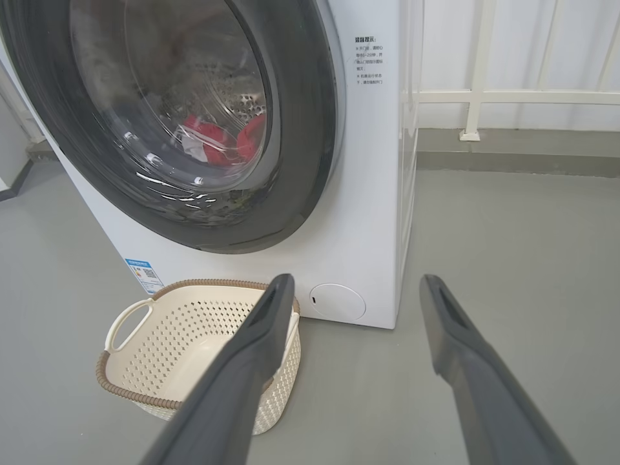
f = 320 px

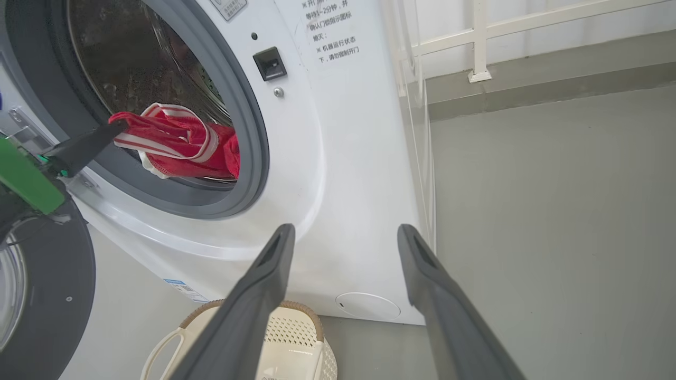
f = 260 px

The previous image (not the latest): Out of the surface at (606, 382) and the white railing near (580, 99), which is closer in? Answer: the surface at (606, 382)
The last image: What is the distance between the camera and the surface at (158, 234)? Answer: About 42.1 centimetres.
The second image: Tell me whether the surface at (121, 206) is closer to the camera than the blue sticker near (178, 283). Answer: Yes
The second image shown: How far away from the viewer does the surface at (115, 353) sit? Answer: 59.3 centimetres or so.
